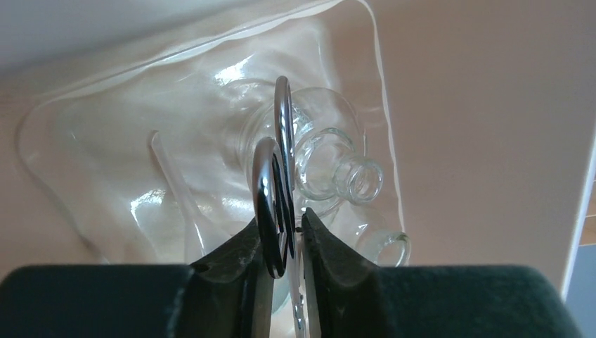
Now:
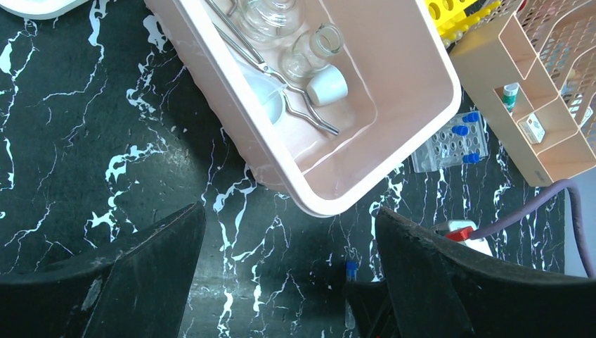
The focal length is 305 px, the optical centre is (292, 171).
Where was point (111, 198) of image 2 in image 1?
out of view
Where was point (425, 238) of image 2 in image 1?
on the gripper
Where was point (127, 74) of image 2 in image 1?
out of view
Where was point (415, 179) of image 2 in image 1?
hidden
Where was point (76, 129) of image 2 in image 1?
out of view
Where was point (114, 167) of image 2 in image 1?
out of view
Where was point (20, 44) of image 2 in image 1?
out of view
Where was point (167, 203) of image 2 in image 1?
out of view
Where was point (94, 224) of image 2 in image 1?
out of view
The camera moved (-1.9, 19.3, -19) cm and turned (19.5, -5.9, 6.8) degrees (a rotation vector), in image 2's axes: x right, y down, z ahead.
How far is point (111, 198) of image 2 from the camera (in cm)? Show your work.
Same point in image 1: out of view, so can't triangulate
Depth ≈ 28.7 cm
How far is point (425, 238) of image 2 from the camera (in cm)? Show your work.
Same point in image 1: it moves with the camera, so can't triangulate
Depth ≈ 9.7 cm
